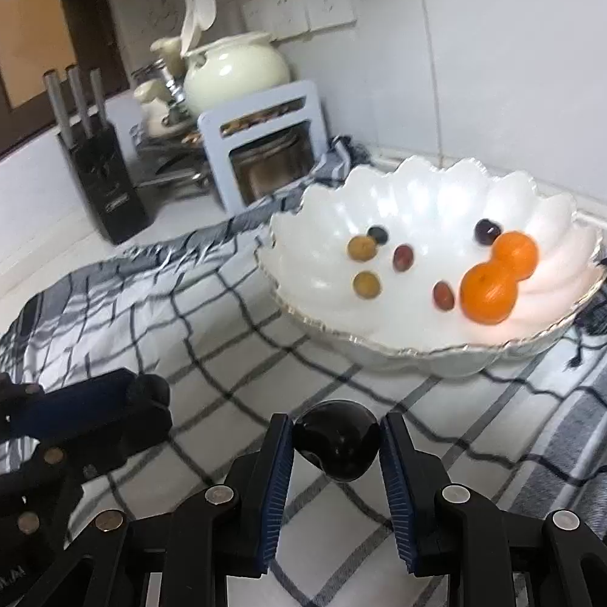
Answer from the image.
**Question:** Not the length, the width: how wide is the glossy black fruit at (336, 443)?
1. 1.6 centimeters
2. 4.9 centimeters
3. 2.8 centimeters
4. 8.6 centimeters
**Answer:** 3. 2.8 centimeters

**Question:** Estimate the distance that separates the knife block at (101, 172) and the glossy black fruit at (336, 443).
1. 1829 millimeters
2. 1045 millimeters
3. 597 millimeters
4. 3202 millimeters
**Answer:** 3. 597 millimeters

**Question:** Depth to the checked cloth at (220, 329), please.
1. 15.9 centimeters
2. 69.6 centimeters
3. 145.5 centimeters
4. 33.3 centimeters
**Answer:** 4. 33.3 centimeters

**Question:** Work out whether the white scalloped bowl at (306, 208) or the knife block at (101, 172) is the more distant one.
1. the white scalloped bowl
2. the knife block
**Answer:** 2. the knife block

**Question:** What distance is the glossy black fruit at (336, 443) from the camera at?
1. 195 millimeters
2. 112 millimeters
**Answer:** 2. 112 millimeters

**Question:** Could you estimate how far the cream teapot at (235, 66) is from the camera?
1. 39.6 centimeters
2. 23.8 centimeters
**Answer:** 1. 39.6 centimeters

